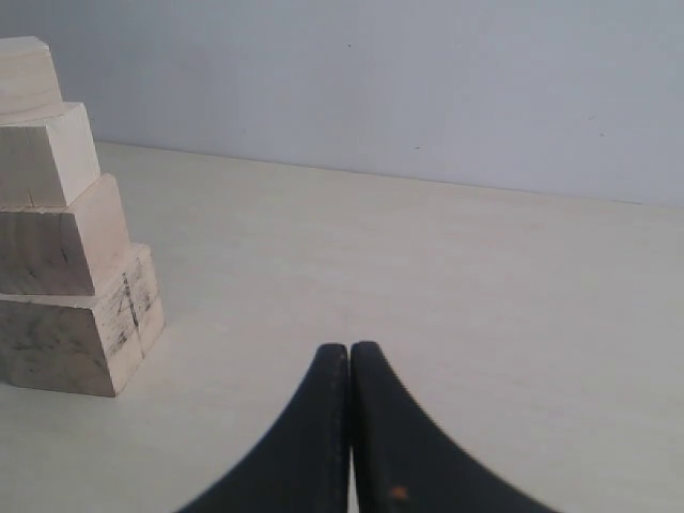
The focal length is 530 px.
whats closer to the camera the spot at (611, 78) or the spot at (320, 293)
The spot at (320, 293), I think.
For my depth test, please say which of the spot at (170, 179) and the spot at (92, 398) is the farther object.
The spot at (170, 179) is farther.
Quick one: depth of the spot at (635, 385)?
I'd say 38.2 centimetres.
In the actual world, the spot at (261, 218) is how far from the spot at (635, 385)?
I get 39.2 centimetres.
